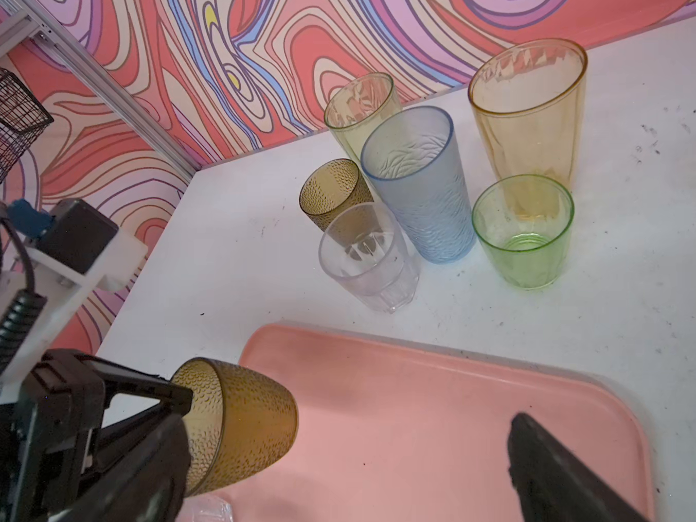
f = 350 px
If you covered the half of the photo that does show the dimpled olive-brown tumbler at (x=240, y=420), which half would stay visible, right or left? Right.
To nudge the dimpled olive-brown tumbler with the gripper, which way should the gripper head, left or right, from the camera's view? Left.
